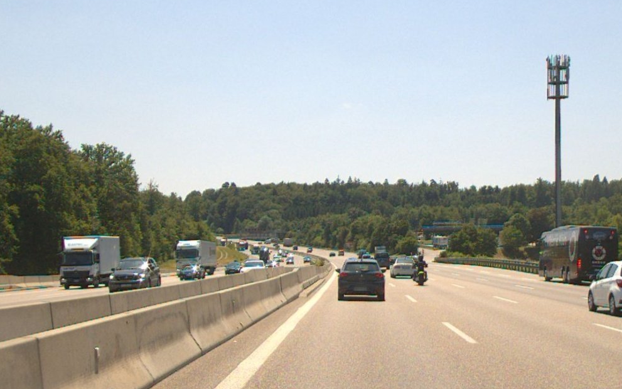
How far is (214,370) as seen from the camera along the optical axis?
43.6ft

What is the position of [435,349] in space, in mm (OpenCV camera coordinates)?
(2081, 2455, 16709)

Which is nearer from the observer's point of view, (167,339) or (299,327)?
(167,339)

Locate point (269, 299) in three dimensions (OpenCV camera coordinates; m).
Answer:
(-1.13, 2.73, 27.57)

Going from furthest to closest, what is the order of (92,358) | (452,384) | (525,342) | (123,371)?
(525,342)
(452,384)
(123,371)
(92,358)

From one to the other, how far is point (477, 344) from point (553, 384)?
17.8ft

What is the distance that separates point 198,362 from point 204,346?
1.18 m

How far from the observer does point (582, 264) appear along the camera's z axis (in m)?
60.1

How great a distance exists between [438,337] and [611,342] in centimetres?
320

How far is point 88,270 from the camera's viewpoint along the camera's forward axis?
70552mm

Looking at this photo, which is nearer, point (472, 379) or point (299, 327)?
point (472, 379)

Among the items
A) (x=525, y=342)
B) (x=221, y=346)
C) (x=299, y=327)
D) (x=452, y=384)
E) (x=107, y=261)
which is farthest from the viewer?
(x=107, y=261)

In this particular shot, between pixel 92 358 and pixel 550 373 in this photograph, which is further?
pixel 550 373

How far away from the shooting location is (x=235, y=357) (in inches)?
586

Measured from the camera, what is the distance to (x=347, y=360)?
48.2ft

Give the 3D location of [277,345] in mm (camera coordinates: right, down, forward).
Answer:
(-568, 2434, 17069)

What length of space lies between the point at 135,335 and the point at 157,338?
129 centimetres

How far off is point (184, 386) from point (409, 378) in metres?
2.82

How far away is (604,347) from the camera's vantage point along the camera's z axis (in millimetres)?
17409

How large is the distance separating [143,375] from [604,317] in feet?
58.0

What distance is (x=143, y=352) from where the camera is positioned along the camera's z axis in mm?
11862

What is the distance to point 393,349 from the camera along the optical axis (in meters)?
16.7

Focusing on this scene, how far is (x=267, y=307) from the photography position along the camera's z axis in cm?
2605
